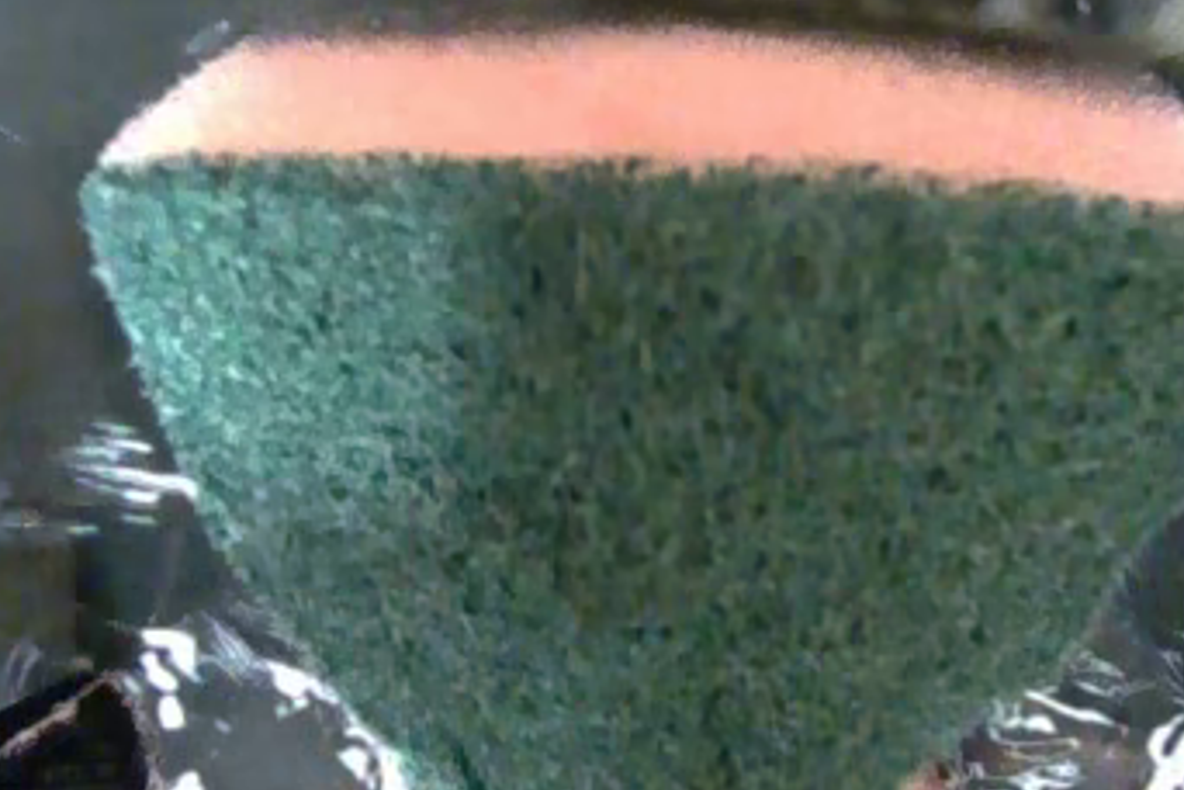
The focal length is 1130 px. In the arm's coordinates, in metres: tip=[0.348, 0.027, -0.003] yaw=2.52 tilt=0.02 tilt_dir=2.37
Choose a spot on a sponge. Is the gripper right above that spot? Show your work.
Sponge: at (697, 337)
Where the gripper would land: (673, 733)
Offset right in the picture ≈ 0.001 m
Offset up in the picture ≈ 0.048 m
Picture right, in the arm's axes = (cos(yaw), sin(yaw)) = (cos(2.52), sin(2.52)) = (-0.813, 0.582)
Picture up, in the arm's axes = (-sin(yaw), cos(yaw)) = (-0.582, -0.813)
Move = offset right × picture right + offset up × picture up = 0.001 × (-0.813, 0.582) + 0.048 × (-0.582, -0.813) = (-0.029, -0.038) m
Target = tip + move = (0.348, 0.027) + (-0.029, -0.038) = (0.319, -0.011) m
Length of the move = √((-0.029)² + (-0.038)²) = 0.048 m
Lined up (within 0.02 m)? 0.048 ≥ 0.02, so no
